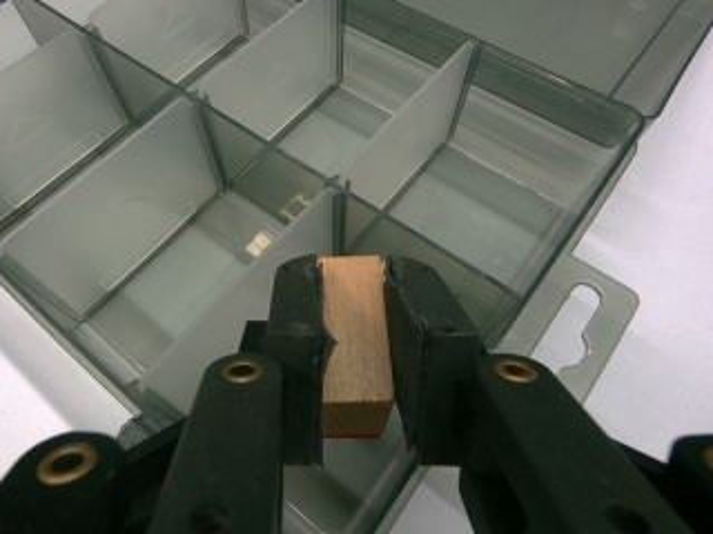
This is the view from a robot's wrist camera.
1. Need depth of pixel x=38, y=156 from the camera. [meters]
Estimated at 0.148m.
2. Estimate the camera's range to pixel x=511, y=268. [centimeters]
Approximately 15.1cm.
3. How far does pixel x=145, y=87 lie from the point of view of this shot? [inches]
Looks like 5.5in.
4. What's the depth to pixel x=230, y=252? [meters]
Depth: 0.150m.
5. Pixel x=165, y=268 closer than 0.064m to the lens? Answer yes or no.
No.
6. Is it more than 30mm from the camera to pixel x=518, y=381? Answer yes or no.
Yes.
